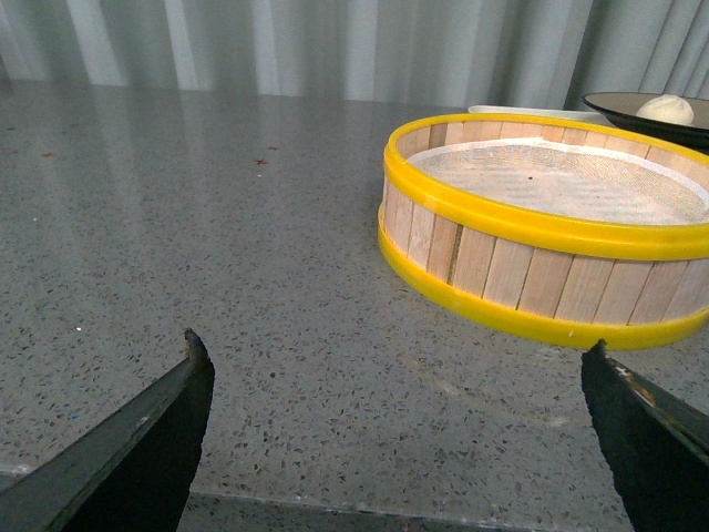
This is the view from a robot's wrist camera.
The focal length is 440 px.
<question>What's the lateral misalignment of the plate seen at (660,130) relative to the jaws? Report lengths in millimeters. Roughly is fine. Just the number. Use signs: + is right.</question>
<answer>243</answer>
<question>you're the gripper. is the basket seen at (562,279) less than 300mm from your fingertips?</question>
<answer>yes</answer>
<question>Going 200mm along the direction the fingers point: short of the plate seen at (660,130) still?</question>
<answer>yes</answer>
